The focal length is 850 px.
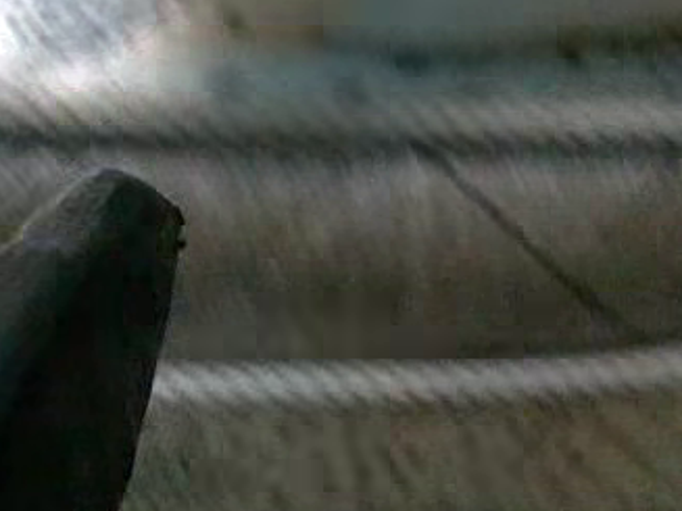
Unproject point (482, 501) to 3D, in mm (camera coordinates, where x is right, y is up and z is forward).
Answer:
(54, -92, 326)

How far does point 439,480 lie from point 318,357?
4.29 inches

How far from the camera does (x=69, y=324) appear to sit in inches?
2.78

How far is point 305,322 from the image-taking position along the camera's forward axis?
20.9cm

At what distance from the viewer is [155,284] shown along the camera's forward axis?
94mm

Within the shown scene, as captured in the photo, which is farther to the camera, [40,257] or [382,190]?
[382,190]

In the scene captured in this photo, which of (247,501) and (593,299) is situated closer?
(593,299)

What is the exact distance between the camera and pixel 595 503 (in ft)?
1.093

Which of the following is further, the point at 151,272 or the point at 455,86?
the point at 455,86

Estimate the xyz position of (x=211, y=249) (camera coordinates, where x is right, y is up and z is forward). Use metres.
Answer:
(-0.029, 0.002, 0.195)

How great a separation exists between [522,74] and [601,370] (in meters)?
0.081

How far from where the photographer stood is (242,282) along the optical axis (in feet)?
0.659

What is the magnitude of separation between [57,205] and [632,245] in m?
0.152

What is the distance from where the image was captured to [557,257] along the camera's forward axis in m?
0.201

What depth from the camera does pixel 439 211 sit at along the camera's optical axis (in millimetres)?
193

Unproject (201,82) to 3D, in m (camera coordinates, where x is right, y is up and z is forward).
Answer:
(-0.032, 0.040, 0.195)

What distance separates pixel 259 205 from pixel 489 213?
0.052 m

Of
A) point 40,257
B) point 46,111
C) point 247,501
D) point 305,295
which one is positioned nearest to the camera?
point 40,257

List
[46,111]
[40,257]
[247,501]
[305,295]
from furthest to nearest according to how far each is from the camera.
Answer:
[247,501], [305,295], [46,111], [40,257]

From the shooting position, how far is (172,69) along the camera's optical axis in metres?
0.196

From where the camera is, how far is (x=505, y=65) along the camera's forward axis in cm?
20.5

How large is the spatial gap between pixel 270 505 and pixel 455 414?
0.303 ft

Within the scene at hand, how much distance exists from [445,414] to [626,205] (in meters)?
0.092
